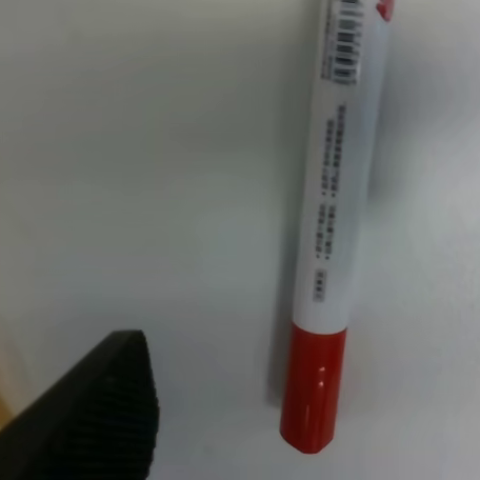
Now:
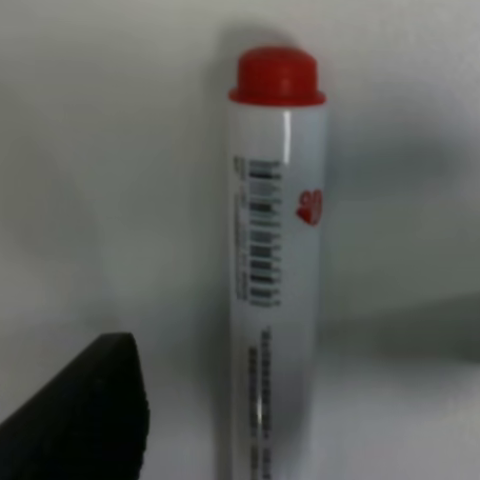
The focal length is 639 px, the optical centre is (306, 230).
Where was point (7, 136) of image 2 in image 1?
out of view
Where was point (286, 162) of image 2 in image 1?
out of view
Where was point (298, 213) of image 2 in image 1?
[377, 7]
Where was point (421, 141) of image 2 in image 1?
out of view
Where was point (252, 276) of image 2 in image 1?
[336, 58]
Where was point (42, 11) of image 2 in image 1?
out of view
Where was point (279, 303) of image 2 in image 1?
[355, 82]
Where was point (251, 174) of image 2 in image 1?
out of view
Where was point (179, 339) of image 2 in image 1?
[264, 131]
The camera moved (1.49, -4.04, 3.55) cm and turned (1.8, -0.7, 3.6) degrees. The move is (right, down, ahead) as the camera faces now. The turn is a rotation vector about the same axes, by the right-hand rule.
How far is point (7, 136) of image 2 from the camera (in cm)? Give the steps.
Same point in image 1: out of view, so can't triangulate
Depth by eye: about 11.4 cm
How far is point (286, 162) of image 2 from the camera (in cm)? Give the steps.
Same point in image 1: out of view, so can't triangulate
Depth by eye: about 9.7 cm
